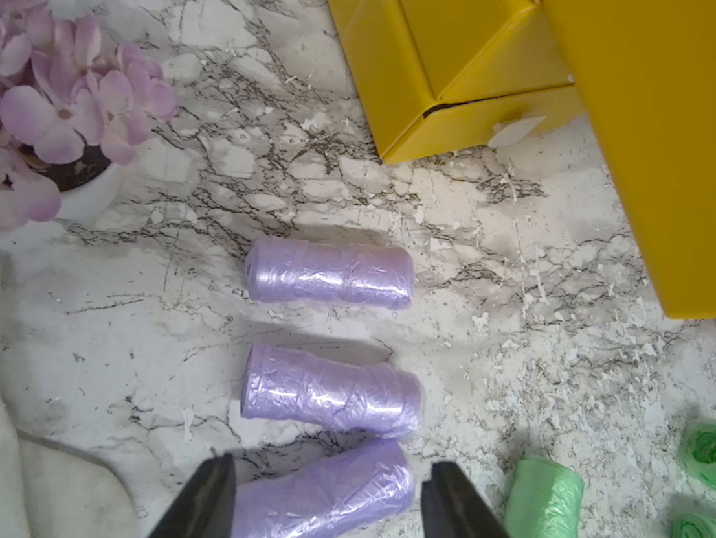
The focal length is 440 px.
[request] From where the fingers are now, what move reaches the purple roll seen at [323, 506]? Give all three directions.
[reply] 0.001 meters left, 0.126 meters down and 0.075 meters forward, gripper frame.
